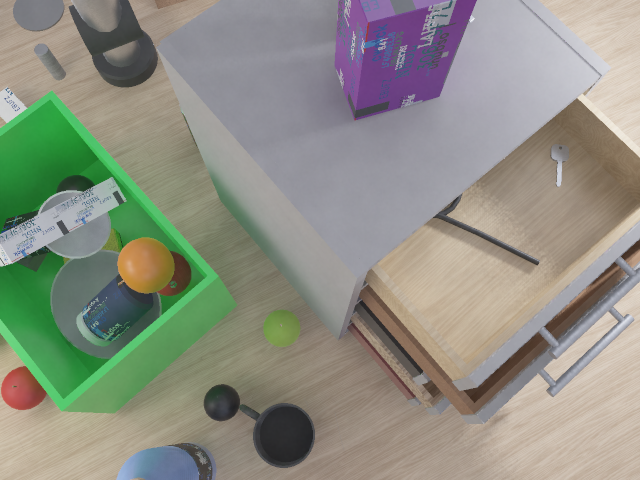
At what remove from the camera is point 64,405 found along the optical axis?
2.615 ft

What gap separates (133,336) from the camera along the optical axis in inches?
40.45

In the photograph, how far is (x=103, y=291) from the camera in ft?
3.165

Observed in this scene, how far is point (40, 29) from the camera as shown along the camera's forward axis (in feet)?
3.927

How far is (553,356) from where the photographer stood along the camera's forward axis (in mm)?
622

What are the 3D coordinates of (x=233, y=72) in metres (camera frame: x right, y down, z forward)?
(-0.089, -0.173, 0.647)

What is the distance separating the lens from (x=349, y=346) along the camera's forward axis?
1.040 m

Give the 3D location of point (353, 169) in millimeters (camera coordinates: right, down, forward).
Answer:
(33, -70, 618)

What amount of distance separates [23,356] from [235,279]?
0.361 meters

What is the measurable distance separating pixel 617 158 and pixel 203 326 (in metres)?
0.640

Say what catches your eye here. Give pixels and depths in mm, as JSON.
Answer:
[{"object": "jar", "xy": [112, 312], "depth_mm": 951}, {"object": "mug", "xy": [282, 434], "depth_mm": 996}]

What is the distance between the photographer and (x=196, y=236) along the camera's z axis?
1.090m

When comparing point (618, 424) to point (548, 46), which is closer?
point (548, 46)

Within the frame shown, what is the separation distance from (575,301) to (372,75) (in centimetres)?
40.1

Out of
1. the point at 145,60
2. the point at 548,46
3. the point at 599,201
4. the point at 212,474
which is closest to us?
the point at 548,46

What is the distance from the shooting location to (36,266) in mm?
1059

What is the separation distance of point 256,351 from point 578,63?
0.650 metres

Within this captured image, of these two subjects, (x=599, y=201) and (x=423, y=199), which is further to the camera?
(x=599, y=201)
